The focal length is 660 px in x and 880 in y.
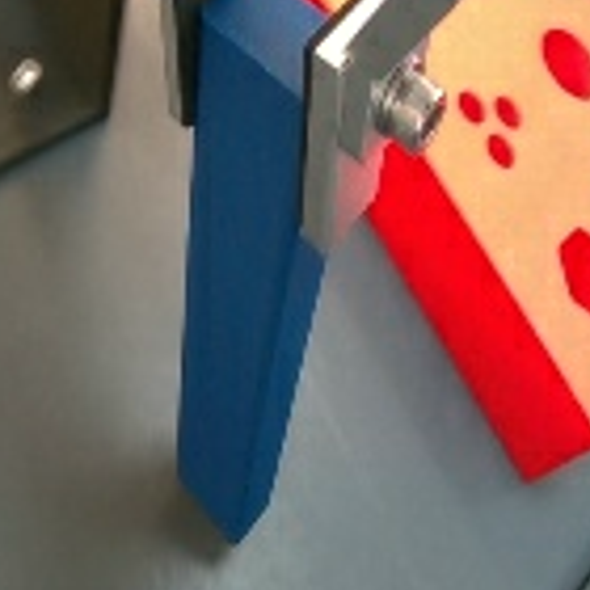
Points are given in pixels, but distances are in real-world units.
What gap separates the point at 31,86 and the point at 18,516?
13.6 centimetres

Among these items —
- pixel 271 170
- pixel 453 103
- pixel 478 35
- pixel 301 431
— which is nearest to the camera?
pixel 271 170

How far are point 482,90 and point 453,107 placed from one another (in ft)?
0.069

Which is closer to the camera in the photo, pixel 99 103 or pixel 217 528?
pixel 217 528

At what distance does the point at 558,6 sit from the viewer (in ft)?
1.183

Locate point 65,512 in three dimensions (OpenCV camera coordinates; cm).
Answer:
(-8.4, 6.0, 23.4)

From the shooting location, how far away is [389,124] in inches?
4.43

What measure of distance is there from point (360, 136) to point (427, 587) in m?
0.201

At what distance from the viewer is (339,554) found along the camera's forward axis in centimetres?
26.8

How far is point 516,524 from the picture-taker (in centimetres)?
30.3

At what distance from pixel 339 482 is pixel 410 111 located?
18.7 cm

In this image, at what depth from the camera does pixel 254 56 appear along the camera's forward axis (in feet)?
0.430

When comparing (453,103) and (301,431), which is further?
(453,103)

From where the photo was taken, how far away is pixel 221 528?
0.248 metres

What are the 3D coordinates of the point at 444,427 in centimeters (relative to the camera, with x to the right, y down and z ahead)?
(6.7, 4.5, 30.6)

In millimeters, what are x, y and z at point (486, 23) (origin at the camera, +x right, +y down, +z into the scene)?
(95, -102, 335)

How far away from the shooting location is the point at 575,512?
1.038ft

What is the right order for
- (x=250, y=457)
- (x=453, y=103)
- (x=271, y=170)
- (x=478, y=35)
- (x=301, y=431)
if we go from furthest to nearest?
(x=478, y=35), (x=453, y=103), (x=301, y=431), (x=250, y=457), (x=271, y=170)

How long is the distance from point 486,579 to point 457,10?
7.90 inches

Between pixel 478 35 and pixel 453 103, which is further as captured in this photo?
pixel 478 35

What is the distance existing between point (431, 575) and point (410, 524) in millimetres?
17

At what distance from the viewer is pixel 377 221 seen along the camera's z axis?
1.068ft

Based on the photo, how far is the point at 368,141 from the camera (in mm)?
117
